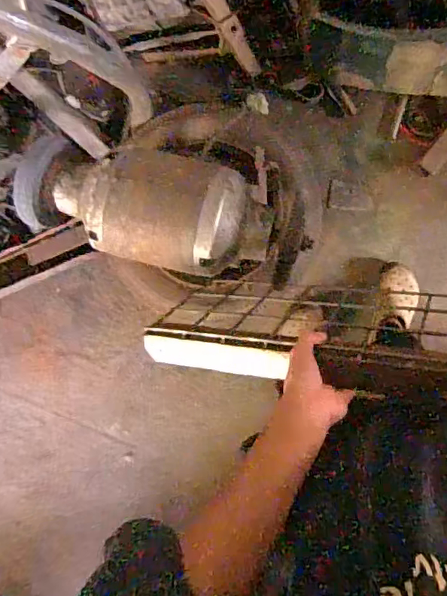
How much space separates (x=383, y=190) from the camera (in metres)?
1.165

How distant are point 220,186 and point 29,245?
84.1 cm

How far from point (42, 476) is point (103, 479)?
191 millimetres

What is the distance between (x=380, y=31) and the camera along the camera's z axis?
1.026m

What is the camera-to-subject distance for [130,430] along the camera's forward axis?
1386mm

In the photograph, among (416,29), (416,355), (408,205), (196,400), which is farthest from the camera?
(196,400)

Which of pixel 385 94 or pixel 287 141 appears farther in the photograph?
pixel 287 141

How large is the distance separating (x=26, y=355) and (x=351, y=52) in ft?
3.810

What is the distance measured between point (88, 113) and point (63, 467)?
3.067 feet

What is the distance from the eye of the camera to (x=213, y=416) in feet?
4.359

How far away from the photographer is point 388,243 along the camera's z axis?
3.904ft

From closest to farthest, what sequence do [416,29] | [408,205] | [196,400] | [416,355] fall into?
[416,355] → [416,29] → [408,205] → [196,400]

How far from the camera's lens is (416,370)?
19.93 inches

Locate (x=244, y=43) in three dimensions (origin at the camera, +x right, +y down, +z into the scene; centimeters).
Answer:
(5.0, -61.7, 109.7)

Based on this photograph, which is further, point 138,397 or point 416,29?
point 138,397

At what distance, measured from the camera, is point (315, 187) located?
3.773 feet

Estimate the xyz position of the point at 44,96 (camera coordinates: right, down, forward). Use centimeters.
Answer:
(-39.5, -45.3, 108.5)

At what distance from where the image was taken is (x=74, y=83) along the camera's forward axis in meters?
1.096

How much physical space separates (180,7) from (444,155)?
0.718 metres

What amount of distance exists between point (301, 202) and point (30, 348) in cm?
82.8

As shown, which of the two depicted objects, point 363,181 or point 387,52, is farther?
point 363,181

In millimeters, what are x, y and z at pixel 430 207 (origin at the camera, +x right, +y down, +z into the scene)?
(530, -230, 1157)

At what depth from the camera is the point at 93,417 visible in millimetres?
1401
